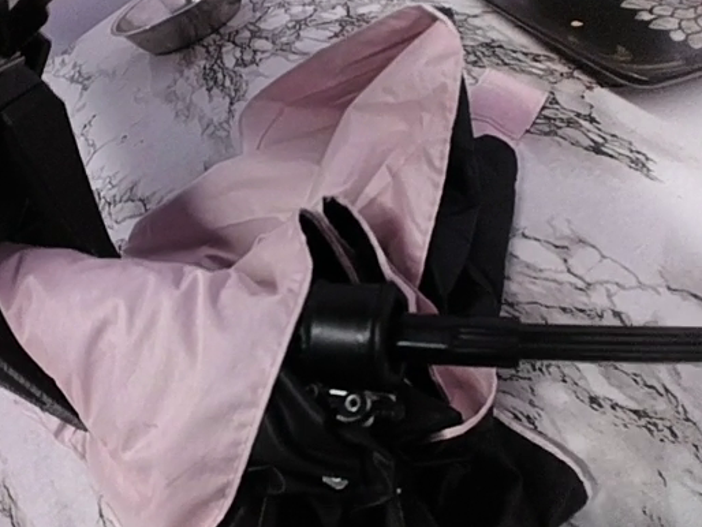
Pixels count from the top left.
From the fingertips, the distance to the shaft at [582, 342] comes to 6.2 cm.
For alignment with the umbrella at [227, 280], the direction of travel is left.
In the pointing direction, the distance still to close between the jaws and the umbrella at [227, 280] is 1.8 cm.
